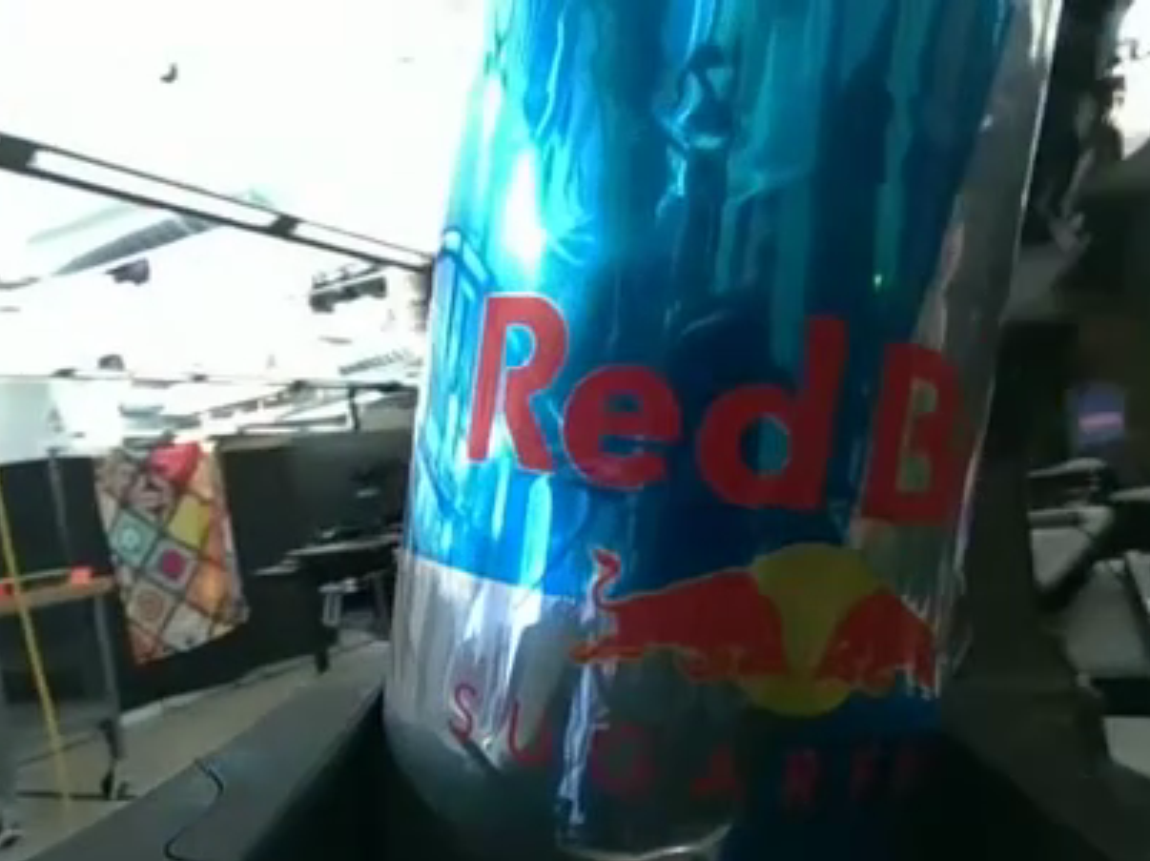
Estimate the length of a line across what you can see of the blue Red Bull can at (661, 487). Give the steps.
Real span ≈ 4.4 cm
Edges: (416, 450), (959, 532)
Span in the image = √((959 − 416)² + (532 − 450)²) = 549 px
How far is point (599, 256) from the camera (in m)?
0.068
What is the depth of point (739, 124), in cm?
6.6
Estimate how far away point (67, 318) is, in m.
4.445
